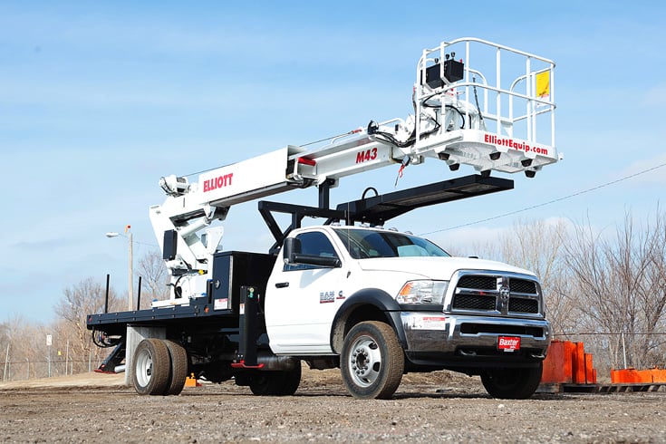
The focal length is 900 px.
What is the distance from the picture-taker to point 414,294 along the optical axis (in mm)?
9906

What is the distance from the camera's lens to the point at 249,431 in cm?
662

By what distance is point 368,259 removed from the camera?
10875mm

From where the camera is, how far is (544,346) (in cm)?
1055

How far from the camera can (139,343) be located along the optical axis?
14.4 metres

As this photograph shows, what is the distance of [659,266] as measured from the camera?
2988 cm

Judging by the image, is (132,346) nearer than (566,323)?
Yes

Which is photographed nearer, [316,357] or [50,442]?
[50,442]

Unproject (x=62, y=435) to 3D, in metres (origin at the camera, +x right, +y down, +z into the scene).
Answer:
(-2.05, 1.61, 6.77)

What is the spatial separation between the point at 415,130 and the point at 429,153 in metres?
0.35

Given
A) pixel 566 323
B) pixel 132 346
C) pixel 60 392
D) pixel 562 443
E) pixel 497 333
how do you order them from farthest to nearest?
pixel 566 323
pixel 60 392
pixel 132 346
pixel 497 333
pixel 562 443

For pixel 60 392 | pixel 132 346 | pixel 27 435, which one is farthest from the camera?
pixel 60 392

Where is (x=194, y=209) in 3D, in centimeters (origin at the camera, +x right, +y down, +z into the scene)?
(-239, -21, 1548)

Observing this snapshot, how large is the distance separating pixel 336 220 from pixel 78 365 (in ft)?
156

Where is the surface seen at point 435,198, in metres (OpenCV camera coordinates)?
(1.40, -0.32, 12.28)

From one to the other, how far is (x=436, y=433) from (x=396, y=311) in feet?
12.1

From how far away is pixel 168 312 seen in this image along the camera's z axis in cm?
1372

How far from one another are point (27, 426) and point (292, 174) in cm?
679

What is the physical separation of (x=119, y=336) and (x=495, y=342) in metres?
8.29

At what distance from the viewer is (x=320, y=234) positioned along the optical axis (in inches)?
460

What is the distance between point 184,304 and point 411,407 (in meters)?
5.71

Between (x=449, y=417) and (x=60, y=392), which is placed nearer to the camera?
(x=449, y=417)

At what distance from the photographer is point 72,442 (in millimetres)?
6305
